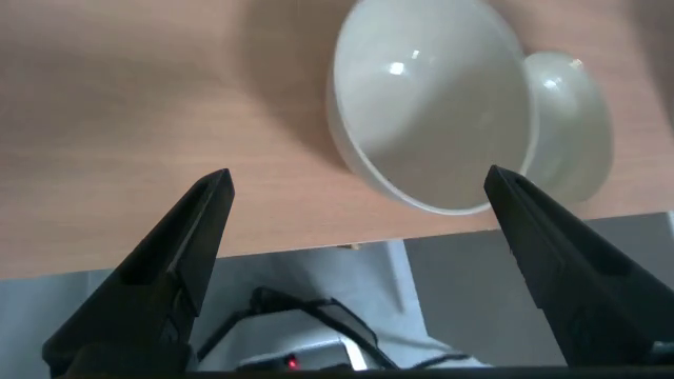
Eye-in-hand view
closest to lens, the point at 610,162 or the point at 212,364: The point at 610,162.
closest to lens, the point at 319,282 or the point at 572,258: The point at 572,258.
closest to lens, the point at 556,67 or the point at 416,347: The point at 556,67.
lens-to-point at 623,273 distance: 3.3 inches.
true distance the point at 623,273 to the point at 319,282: 36.7 inches.
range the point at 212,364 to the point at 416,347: 26.9 inches.
